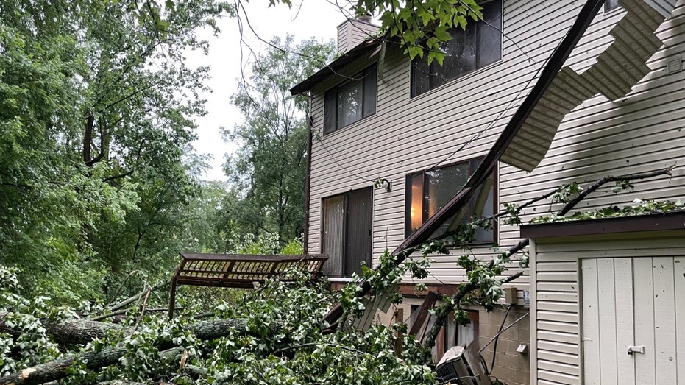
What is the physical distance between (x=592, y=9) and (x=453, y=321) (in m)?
4.90

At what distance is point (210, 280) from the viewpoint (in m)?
9.83

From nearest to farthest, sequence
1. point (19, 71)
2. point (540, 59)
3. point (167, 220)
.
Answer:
1. point (540, 59)
2. point (19, 71)
3. point (167, 220)

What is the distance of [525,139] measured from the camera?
627 centimetres

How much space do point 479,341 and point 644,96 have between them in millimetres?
3906

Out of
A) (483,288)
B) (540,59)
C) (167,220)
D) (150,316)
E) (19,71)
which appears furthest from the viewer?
(167,220)

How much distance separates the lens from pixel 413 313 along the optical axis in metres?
8.25

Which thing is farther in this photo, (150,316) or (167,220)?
(167,220)

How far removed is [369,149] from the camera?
10.9 meters

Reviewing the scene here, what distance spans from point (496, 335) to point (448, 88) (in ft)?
13.6

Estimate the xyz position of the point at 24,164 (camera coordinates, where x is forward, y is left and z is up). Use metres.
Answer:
(10.93, 6.54, 0.57)

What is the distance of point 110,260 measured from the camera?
21953mm

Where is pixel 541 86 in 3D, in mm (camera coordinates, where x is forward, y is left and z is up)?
(5836, -2181, 1163)

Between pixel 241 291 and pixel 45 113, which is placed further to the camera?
pixel 241 291

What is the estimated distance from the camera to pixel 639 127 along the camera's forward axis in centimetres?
584

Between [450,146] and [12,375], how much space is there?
6.72 m

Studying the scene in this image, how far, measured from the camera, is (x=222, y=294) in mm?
15203

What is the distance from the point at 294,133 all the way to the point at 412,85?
18.5 m

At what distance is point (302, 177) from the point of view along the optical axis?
88.3 ft

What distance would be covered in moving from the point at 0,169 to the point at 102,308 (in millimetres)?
6012

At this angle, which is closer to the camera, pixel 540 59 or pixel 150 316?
pixel 150 316

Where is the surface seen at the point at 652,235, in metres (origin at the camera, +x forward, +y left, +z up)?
(4.30, -2.50, -0.35)

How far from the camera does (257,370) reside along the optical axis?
422 centimetres
